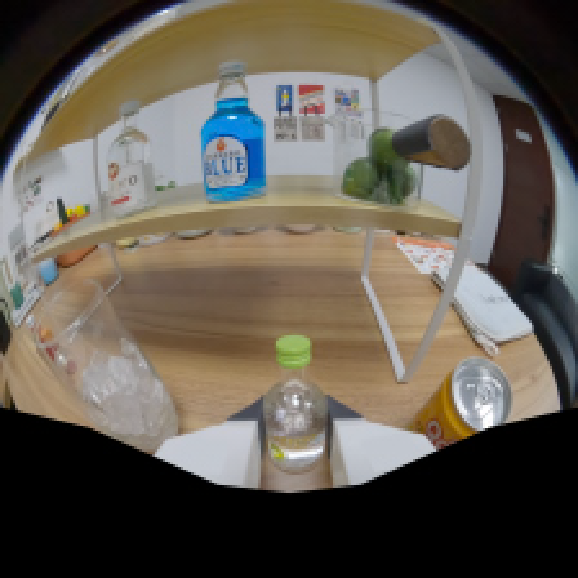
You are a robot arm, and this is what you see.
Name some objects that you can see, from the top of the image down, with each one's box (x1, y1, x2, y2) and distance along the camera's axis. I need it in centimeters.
- blue liquor bottle: [201, 62, 266, 201]; 9.9 cm
- clear glass container: [108, 101, 157, 217]; 10.4 cm
- clear glass container: [328, 111, 423, 206]; 10.4 cm
- wooden muddler: [392, 116, 470, 170]; 4.8 cm
- green lime: [369, 129, 400, 175]; 8.9 cm
- green lime: [341, 157, 379, 199]; 10.8 cm
- green lime: [403, 165, 418, 196]; 9.7 cm
- wooden shelf: [34, 175, 462, 263]; 11.6 cm

